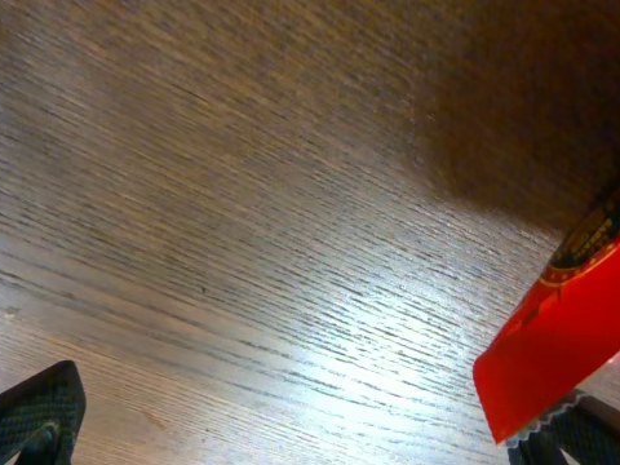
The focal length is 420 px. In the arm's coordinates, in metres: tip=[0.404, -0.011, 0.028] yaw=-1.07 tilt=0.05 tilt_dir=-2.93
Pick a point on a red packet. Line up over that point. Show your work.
Red packet: at (614, 301)
Going straight down, the gripper lands at: (291, 283)
Error right in the picture: about 0.057 m
Error up in the picture: about 0.031 m (as if seen from straight overhead; perspective puts the point's pixel below the landing spot)
Picture right, in the arm's axes = (cos(yaw), sin(yaw)) = (cos(-1.07), sin(-1.07)) = (0.480, -0.877)
Picture up, in the arm's axes = (-sin(yaw), cos(yaw)) = (0.877, 0.480)
Move = error right * picture right + error up * picture up = 0.057 * (0.480, -0.877) + 0.031 * (0.877, 0.480) = (0.055, -0.035) m
Target = tip + move = (0.404, -0.011) + (0.055, -0.035) = (0.459, -0.046) m
Distance to move = sqrt(0.055^2 + (-0.035)^2) = 0.065 m
Lined up before the move (within 0.02 m)? 0.065 >= 0.02, so no
